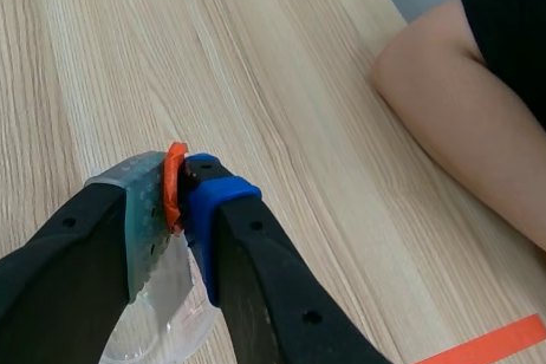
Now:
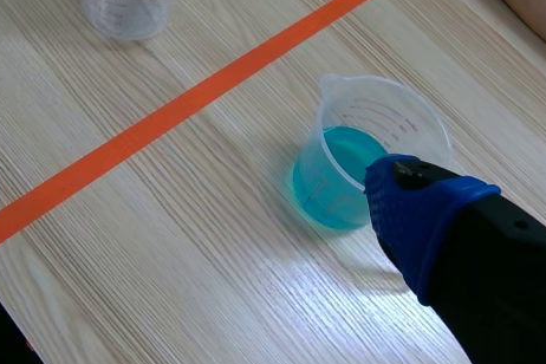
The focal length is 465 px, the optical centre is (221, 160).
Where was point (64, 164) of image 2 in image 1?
out of view
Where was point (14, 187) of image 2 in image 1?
out of view
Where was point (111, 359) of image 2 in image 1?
out of view
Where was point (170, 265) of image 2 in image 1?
out of view
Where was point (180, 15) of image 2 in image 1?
[187, 343]
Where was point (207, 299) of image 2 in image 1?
out of view
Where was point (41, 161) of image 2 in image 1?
out of view
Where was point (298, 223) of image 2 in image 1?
out of view
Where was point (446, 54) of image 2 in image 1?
out of view
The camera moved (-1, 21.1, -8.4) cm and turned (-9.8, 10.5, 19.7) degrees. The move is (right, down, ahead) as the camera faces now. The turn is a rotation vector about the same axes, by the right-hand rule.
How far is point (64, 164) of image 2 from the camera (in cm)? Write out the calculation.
Same point in image 1: out of view, so can't triangulate
Estimated depth ~ 33.5 cm
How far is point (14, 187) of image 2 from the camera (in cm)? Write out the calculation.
Same point in image 1: out of view, so can't triangulate
Estimated depth ~ 32.1 cm
